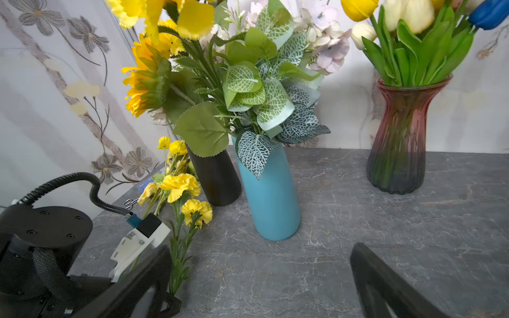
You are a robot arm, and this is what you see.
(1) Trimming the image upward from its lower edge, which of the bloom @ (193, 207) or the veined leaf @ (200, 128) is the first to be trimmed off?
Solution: the bloom
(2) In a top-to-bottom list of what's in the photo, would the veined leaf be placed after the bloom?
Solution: no
